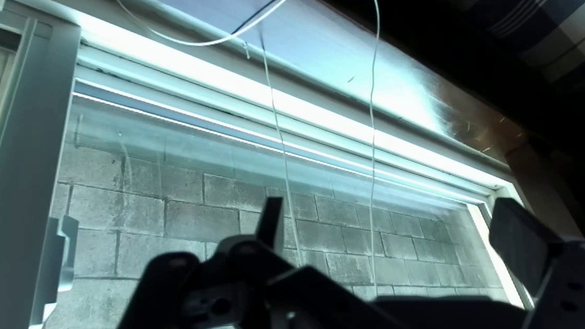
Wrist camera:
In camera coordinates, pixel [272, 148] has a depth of 53.0 centimeters.
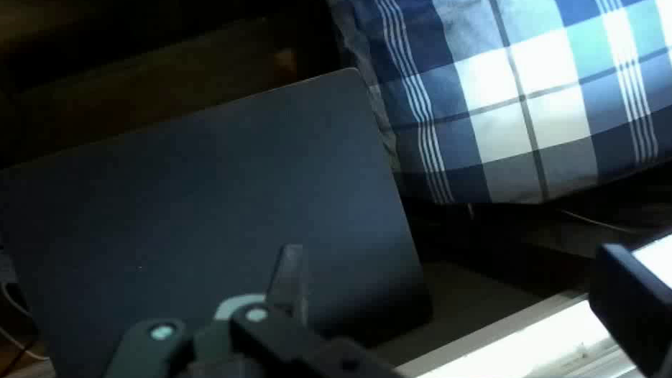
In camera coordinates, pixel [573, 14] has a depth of 77.3 centimeters.
